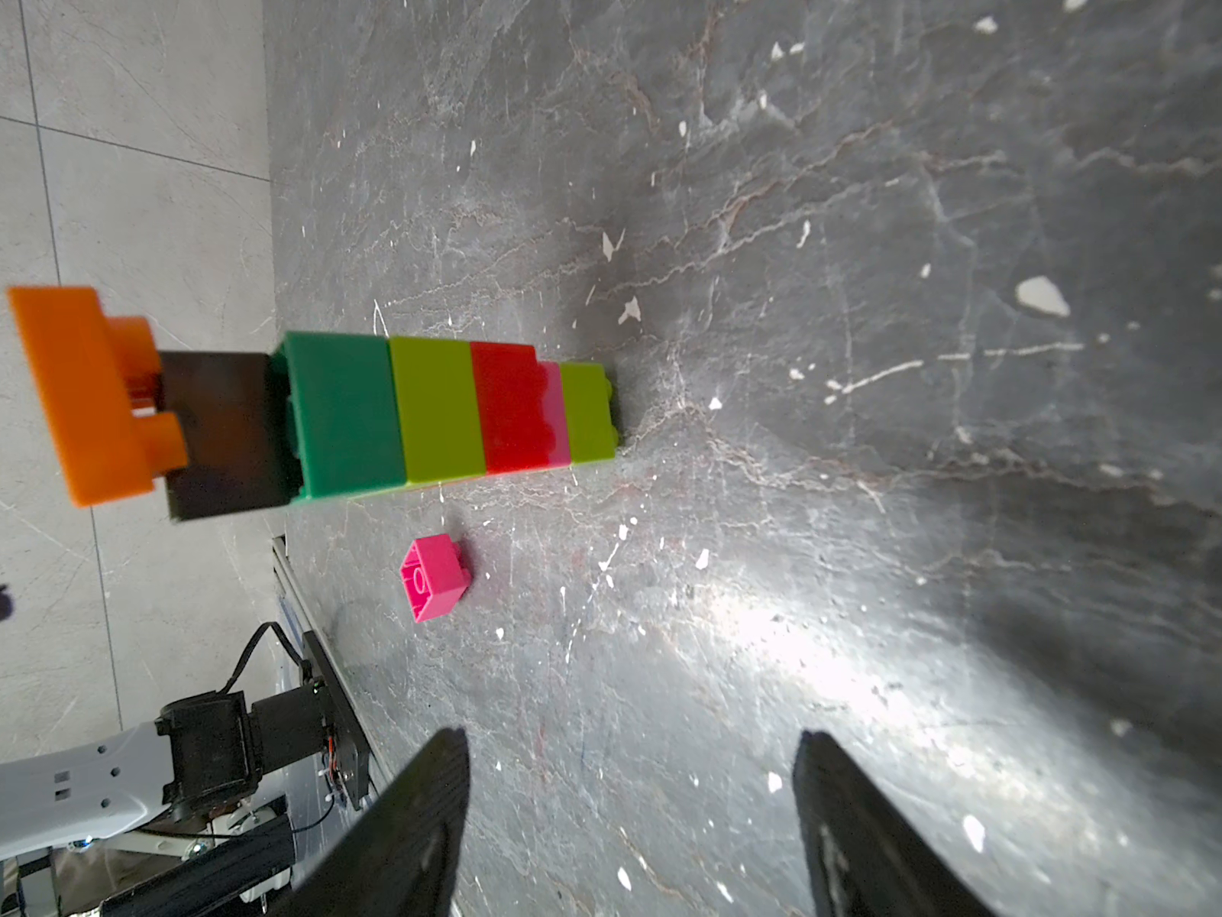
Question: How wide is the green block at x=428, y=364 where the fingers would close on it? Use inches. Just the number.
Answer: 0.7

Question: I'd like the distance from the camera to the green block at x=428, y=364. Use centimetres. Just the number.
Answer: 12.4

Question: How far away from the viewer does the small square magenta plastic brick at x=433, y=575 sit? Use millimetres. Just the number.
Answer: 265

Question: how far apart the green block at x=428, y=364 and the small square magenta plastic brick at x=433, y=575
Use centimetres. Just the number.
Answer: 17.0

